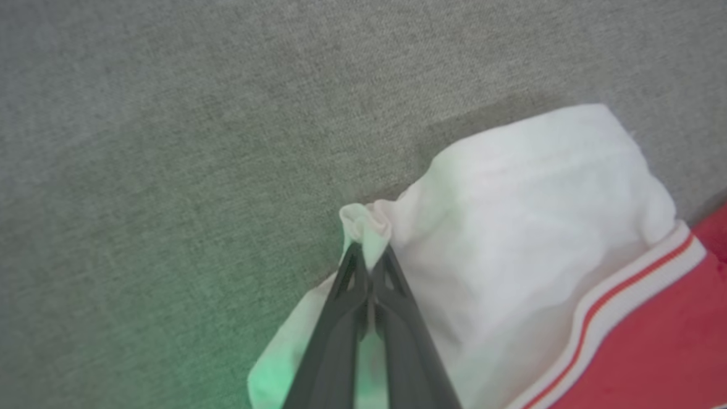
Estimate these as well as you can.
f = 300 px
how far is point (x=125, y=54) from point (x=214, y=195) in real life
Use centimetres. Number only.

6.3

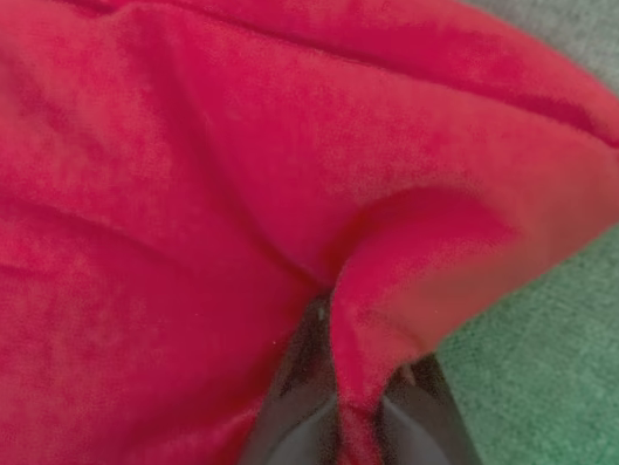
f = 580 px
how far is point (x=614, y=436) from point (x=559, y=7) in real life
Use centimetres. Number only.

6.7

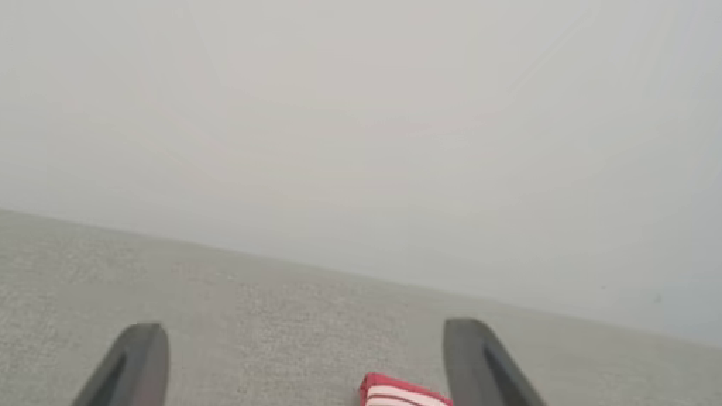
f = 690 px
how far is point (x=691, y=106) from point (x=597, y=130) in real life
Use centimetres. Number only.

8.9

